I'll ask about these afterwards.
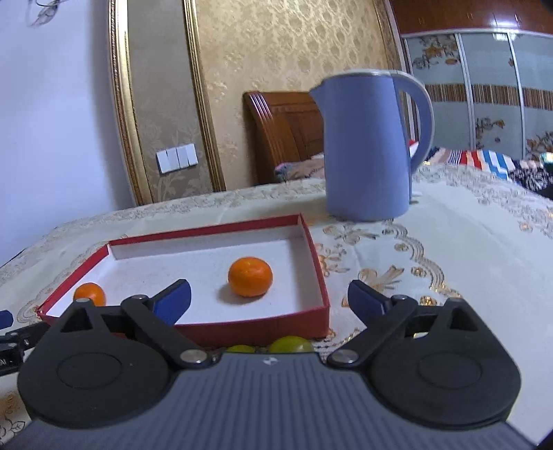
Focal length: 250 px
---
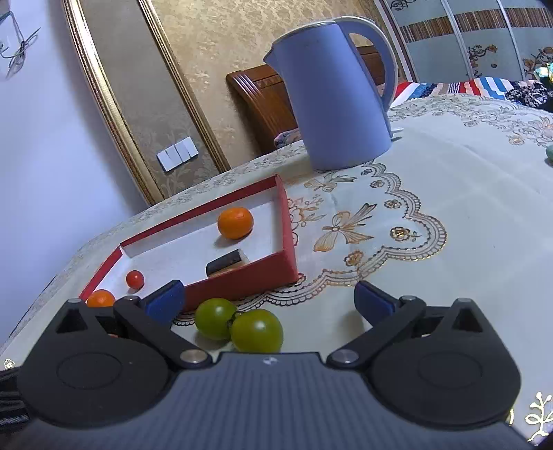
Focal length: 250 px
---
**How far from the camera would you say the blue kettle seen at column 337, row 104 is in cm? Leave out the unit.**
34.4

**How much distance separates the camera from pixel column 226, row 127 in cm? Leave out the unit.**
121.8

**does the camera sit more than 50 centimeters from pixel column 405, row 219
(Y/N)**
N

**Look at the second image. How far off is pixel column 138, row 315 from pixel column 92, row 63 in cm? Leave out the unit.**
118.3

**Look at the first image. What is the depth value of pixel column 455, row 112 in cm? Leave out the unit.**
245.3

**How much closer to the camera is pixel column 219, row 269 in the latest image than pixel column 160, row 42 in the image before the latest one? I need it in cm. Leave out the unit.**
63.2

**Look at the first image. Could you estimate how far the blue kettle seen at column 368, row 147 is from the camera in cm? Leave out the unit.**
34.9

